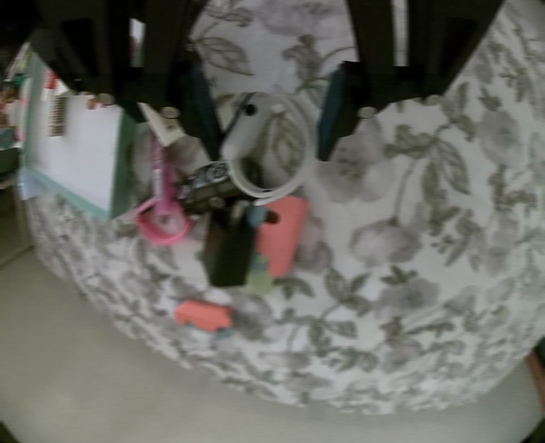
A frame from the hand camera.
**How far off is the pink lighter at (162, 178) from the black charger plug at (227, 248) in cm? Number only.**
8.1

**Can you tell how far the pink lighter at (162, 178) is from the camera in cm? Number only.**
17.1

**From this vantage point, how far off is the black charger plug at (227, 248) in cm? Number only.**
16.3

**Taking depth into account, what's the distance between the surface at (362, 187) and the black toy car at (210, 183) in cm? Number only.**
11.5

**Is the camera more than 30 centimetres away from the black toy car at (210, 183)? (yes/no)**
No

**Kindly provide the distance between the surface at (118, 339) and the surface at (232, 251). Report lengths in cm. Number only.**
39.0

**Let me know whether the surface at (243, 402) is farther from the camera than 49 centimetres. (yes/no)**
No

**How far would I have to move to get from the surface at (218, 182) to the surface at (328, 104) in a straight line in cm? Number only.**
9.1

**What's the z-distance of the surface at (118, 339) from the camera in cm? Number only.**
33.3

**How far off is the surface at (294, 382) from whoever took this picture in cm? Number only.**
27.6

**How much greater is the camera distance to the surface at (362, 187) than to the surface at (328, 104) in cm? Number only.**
7.5

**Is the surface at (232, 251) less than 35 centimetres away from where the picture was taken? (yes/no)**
Yes

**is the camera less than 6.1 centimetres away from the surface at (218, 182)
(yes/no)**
No

